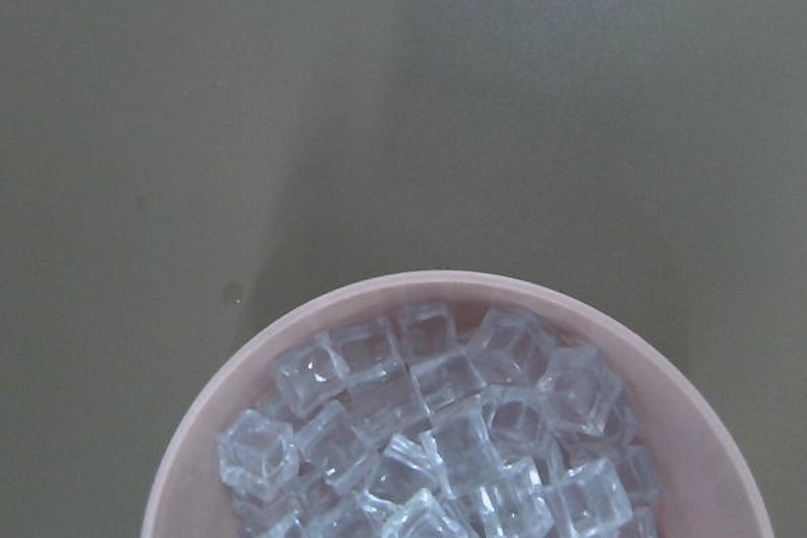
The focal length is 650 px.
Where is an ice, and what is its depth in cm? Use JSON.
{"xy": [257, 450], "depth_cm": 25.0}
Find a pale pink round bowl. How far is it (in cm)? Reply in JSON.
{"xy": [711, 496], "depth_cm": 21.8}
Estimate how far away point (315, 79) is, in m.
0.324
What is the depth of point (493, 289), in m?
0.217
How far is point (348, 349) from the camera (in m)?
0.256
